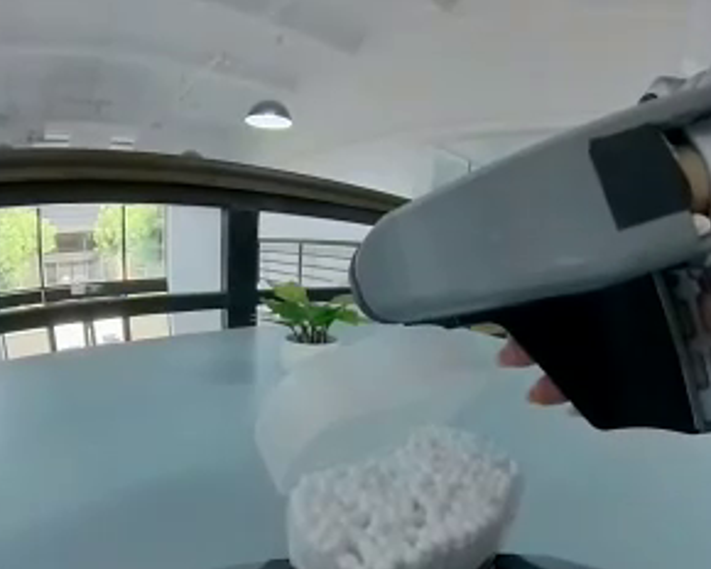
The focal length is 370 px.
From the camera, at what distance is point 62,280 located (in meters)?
4.942

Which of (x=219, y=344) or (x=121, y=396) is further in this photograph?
(x=219, y=344)

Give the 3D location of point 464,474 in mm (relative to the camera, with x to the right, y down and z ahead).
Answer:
(27, 47, 81)

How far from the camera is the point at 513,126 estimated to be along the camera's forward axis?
3323 millimetres

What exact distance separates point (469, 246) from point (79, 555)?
199 millimetres

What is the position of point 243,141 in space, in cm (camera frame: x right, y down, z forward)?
(-182.3, -239.4, 612.7)

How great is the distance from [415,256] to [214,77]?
5.804m

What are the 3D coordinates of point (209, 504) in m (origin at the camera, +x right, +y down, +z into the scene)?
(-0.080, 0.111, 0.166)

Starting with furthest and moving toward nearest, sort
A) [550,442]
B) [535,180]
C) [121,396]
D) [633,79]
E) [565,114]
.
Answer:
[565,114] > [633,79] > [121,396] > [550,442] > [535,180]

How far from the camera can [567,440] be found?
0.844 feet

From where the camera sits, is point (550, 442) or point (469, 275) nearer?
point (469, 275)

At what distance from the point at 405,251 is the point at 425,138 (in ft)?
14.364

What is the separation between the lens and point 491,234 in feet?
0.250

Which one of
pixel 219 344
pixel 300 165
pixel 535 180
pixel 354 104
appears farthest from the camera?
pixel 300 165

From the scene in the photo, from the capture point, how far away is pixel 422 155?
14.210 ft

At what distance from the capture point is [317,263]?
5.045 meters

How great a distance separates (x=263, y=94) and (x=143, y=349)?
574.6 centimetres

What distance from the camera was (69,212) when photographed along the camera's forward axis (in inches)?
193.84

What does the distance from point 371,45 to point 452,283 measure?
5370 mm

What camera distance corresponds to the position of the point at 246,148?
6159 mm

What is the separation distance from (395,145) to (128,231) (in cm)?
413.8

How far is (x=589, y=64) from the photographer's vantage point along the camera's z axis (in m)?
2.779

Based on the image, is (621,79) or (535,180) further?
(621,79)
